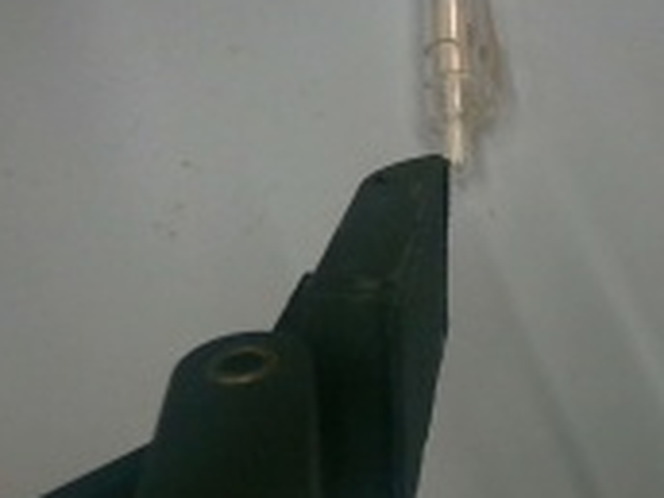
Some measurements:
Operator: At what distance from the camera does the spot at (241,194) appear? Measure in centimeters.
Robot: Close to 18.3 cm.
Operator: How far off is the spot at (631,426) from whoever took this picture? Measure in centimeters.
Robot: It's roughly 15.0 cm from the lens.
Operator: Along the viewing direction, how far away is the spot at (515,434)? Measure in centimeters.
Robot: 15.5 cm, roughly.
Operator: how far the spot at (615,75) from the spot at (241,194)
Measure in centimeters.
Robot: My estimate is 8.4 cm.
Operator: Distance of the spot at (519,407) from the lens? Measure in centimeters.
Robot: It's 15.6 cm away.
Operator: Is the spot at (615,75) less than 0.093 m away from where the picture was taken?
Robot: No
